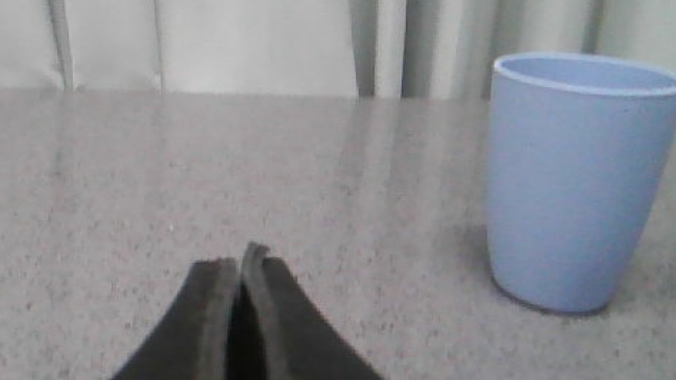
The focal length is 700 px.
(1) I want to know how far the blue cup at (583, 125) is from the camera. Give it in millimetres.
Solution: 283 millimetres
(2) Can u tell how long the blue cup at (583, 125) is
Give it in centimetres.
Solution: 12.4 centimetres
